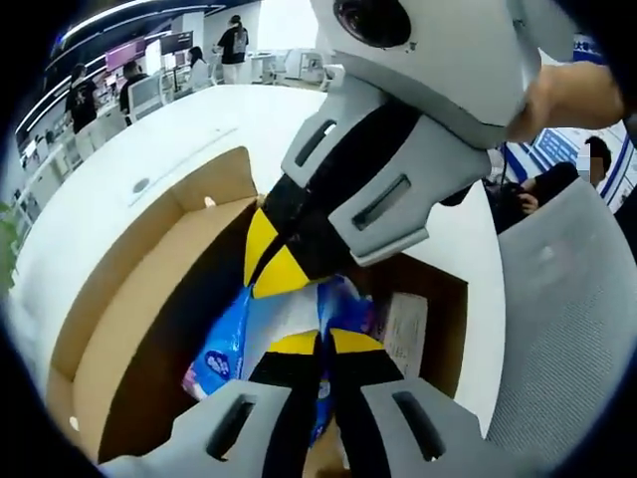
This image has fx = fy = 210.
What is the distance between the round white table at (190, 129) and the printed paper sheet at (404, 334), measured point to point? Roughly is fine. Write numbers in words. fifty-eight centimetres
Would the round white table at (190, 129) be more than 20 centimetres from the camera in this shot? yes
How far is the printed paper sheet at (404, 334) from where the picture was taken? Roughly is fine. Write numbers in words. eleven centimetres
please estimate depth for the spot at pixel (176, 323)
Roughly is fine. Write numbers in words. nine centimetres
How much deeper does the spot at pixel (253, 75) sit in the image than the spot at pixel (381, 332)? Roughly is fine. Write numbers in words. three hundred thirteen centimetres
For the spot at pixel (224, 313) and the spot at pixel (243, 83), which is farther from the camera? the spot at pixel (243, 83)
